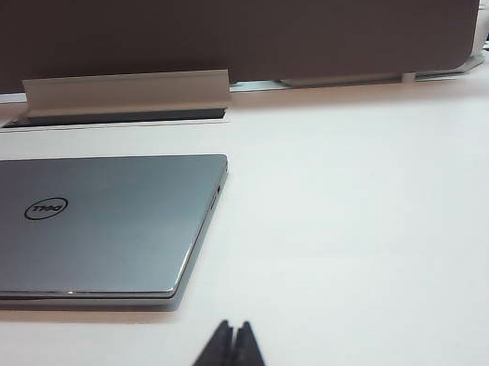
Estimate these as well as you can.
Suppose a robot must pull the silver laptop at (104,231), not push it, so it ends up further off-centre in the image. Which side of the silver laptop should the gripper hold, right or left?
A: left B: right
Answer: A
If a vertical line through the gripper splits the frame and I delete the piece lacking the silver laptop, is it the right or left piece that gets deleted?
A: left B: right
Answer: B
